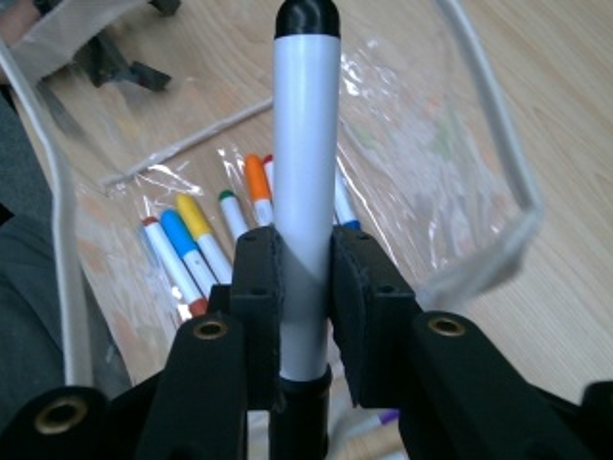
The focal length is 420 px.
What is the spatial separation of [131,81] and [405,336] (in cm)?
38.2

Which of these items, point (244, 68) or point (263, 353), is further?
point (244, 68)

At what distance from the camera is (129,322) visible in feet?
1.11

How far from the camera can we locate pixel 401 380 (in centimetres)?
7.8

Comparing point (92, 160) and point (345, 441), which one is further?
point (92, 160)

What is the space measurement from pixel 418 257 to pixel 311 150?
0.27m

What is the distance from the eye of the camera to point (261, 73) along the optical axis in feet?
1.34

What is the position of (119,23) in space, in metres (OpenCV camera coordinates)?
(-0.203, -0.225, 0.435)

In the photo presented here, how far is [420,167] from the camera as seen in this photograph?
0.37 m

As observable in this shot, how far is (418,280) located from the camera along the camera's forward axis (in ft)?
1.13

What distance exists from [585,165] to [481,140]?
8.3 cm

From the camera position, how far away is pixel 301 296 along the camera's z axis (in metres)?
0.11

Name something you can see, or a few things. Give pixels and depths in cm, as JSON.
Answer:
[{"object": "white marker", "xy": [303, 192], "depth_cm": 10.1}, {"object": "coloured markers", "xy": [192, 238], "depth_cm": 34.6}]

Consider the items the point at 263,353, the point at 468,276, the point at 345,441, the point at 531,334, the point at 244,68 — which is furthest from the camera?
the point at 244,68

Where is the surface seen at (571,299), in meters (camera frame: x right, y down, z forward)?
(0.201, 0.053, 0.336)

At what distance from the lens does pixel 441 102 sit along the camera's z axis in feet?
1.28

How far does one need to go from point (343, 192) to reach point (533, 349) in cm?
18.5

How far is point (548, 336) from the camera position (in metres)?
0.33
